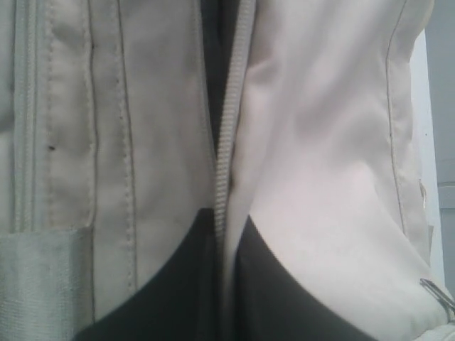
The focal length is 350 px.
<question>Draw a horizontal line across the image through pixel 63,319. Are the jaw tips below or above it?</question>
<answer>In the image, the jaw tips are above pixel 63,319.</answer>
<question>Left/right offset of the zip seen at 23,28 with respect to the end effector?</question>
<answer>Looks like 0.074 metres left.</answer>
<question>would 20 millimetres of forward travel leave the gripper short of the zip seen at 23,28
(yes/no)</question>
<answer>Yes.</answer>
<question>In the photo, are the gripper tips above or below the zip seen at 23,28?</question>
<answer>In the photo, the gripper tips are below the zip seen at 23,28.</answer>
